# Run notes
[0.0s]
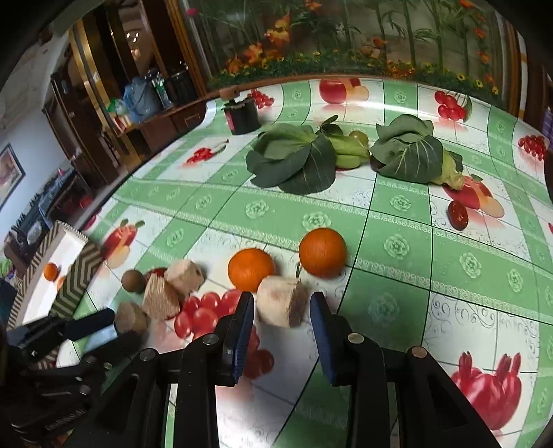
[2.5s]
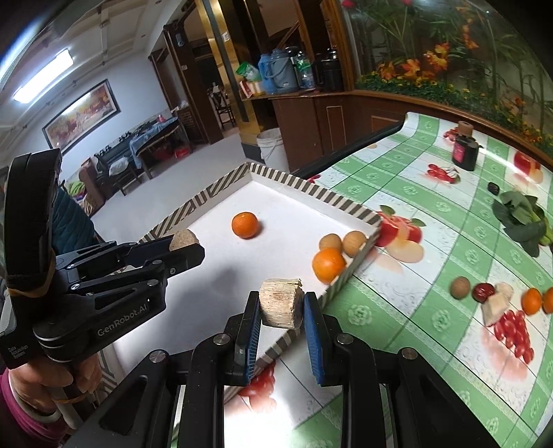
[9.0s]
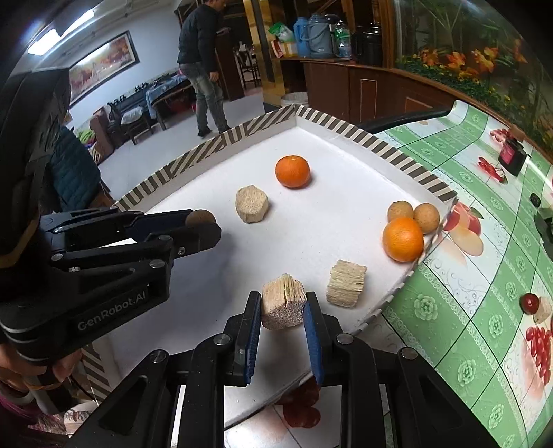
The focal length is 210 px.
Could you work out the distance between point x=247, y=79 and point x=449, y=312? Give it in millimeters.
4660 mm
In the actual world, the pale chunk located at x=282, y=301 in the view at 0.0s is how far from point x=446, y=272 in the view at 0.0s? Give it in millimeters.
122 mm
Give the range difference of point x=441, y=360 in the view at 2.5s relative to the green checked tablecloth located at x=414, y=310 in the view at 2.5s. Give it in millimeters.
-40 mm
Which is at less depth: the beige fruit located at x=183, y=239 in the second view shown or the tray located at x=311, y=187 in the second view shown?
The beige fruit
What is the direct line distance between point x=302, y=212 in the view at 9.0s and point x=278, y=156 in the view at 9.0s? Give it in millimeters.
89 mm
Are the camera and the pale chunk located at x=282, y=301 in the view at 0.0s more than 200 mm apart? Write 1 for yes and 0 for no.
0
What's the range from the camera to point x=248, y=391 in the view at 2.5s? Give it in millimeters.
149 mm
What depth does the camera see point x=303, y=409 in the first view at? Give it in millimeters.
91 mm
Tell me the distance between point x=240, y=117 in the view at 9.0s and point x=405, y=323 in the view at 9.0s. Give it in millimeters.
2789 mm
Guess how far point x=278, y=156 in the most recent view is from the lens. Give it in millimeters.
229 mm
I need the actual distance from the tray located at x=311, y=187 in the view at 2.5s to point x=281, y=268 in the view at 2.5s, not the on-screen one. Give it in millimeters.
107 mm
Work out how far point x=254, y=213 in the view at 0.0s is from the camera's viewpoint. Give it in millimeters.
195 mm
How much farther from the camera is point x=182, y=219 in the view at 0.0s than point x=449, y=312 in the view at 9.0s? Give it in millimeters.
96 mm
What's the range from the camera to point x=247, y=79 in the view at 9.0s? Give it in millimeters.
3263 mm
